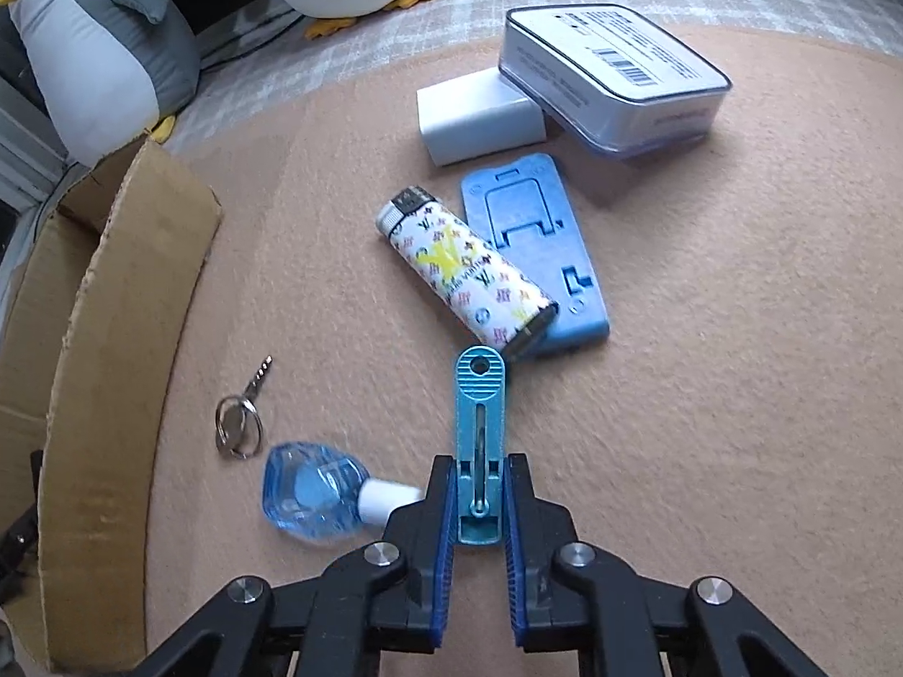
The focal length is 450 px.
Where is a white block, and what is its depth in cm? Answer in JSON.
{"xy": [481, 117], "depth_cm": 14.9}
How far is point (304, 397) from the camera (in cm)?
15.5
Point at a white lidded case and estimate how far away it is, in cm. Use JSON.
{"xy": [614, 78], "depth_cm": 11.5}
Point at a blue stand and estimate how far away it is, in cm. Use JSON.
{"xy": [538, 247], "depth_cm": 14.1}
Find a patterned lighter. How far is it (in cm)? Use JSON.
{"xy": [470, 275], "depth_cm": 13.1}
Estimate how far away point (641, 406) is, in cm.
12.4
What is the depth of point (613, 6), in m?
0.143
